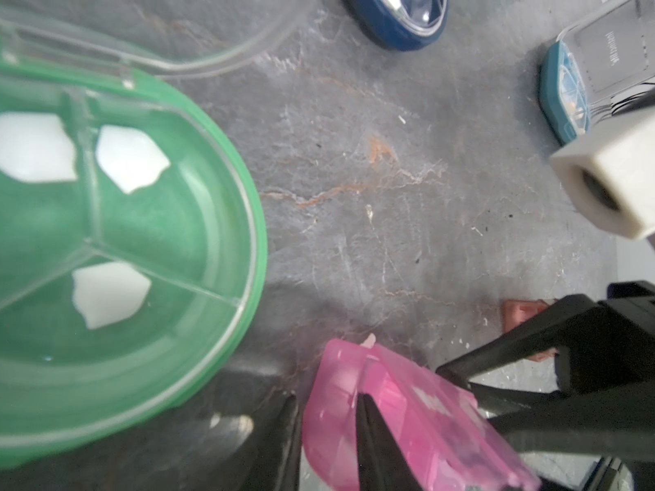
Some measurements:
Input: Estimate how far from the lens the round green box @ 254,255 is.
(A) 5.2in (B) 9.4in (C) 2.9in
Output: C
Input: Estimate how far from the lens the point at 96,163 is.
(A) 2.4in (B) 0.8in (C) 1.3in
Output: A
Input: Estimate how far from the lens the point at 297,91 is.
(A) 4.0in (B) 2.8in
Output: A
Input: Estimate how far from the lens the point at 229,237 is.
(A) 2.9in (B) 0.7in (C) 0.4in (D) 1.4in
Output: A
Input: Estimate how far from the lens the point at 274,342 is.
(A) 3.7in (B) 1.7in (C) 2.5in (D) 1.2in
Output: A
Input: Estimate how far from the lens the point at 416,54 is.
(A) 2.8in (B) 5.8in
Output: B
